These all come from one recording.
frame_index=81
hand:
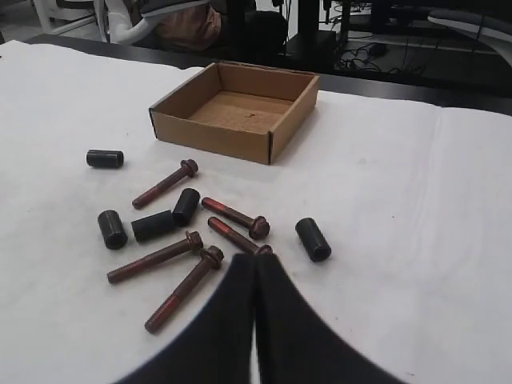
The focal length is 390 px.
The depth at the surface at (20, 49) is 30.0 inches.
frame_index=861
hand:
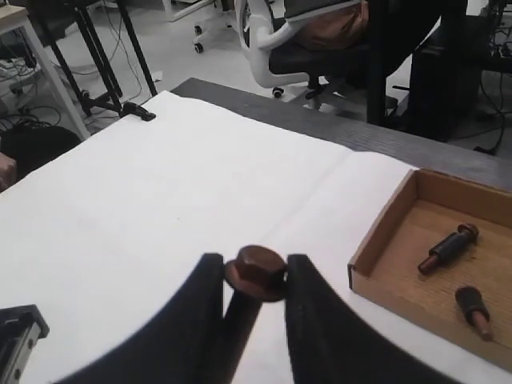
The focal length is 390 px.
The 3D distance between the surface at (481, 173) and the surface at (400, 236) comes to 5.7 inches.
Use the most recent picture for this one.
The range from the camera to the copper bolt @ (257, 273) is 4.3 inches.
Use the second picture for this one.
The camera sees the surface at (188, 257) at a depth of 17.6 inches.
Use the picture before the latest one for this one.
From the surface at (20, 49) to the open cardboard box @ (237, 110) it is 20.5 inches.
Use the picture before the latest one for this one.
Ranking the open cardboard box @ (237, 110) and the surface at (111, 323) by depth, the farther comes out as the open cardboard box @ (237, 110).
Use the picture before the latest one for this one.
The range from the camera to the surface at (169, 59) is 27.1 inches.
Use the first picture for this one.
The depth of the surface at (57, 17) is 134.8 inches.
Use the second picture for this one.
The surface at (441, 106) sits 60.0 inches from the camera.
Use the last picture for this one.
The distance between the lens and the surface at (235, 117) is 26.0 inches.
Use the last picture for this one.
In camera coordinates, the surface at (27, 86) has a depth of 108.3 inches.
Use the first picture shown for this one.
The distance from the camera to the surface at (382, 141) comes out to 17.4 inches.
